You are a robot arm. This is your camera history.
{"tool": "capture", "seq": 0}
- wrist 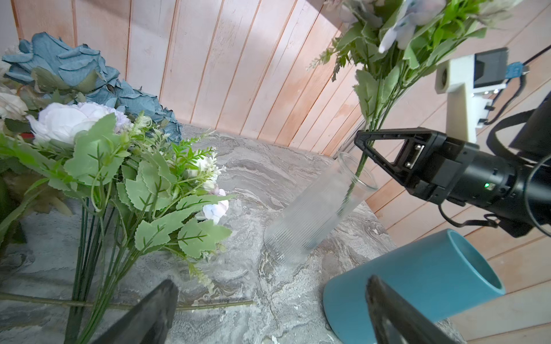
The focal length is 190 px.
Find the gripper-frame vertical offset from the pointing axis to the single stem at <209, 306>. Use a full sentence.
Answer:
According to the wrist camera, the single stem at <209, 306> sits relative to the claw's center line at 0.161 m down.
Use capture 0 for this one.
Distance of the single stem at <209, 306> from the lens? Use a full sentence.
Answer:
Seen from the camera, the single stem at <209, 306> lies at a depth of 0.247 m.
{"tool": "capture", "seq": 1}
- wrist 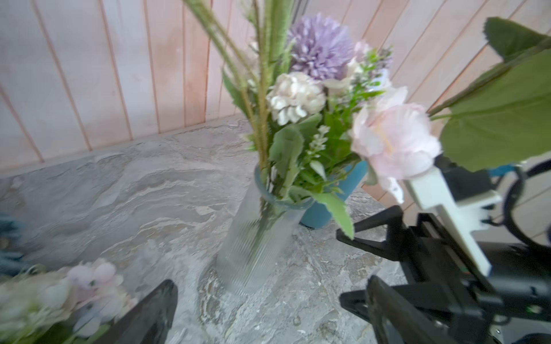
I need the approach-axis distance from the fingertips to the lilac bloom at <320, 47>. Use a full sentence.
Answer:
Depth-wise, along the approach, the lilac bloom at <320, 47> lies in front of the fingers by 0.106 m.
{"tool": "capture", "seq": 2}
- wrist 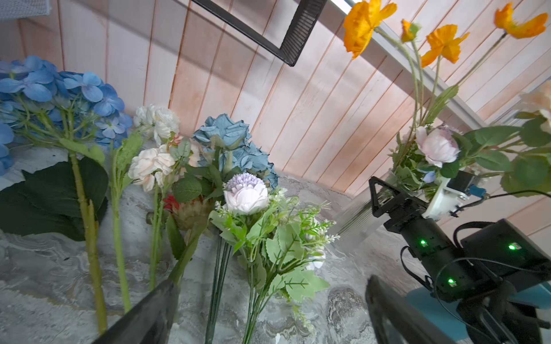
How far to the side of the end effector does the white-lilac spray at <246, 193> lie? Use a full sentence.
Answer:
Measured sideways from the fingers, the position of the white-lilac spray at <246, 193> is 0.025 m to the left.
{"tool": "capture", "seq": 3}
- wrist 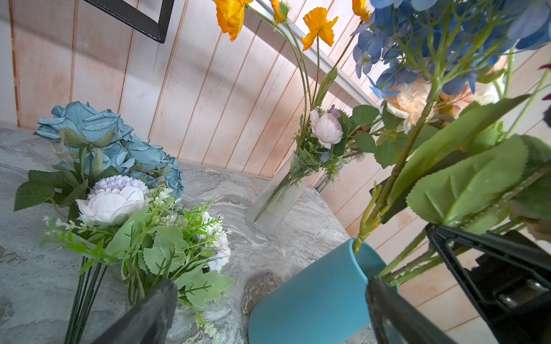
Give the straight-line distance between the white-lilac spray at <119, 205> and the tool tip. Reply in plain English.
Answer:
Distance from the fingertips to the white-lilac spray at <119, 205>: 0.183 m.
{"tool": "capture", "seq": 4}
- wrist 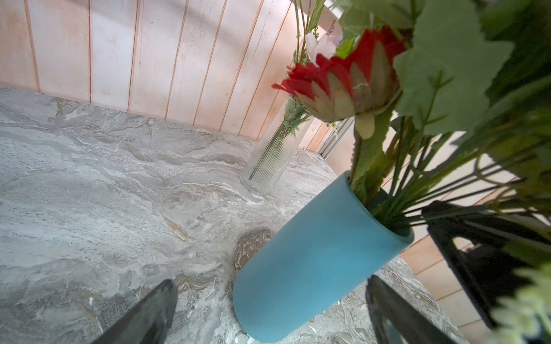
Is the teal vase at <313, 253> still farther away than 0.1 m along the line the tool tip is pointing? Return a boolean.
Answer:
False
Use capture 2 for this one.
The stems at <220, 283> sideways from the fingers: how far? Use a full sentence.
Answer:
Compared with the fingertips, the stems at <220, 283> sit off to the side by 0.063 m to the left.
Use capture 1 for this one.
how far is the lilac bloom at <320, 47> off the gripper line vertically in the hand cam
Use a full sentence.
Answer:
Seen from the wrist camera, the lilac bloom at <320, 47> sits off the gripper axis vertically, at 0.104 m up.
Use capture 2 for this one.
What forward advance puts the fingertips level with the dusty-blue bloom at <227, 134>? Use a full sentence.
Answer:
Along the gripper's pointing direction, the dusty-blue bloom at <227, 134> lies ahead of the fingertips by 0.240 m.
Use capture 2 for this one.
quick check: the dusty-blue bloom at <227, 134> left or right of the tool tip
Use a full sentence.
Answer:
The lateral correction needed for the dusty-blue bloom at <227, 134> is to the left.
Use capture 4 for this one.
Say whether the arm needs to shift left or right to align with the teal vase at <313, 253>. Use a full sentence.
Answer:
With respect to the fingers, the teal vase at <313, 253> is located on the right.
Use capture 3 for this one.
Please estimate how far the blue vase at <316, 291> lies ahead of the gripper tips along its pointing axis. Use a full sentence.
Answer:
Measured along the approach axis, the fingertips are short of the blue vase at <316, 291> by 0.082 m.
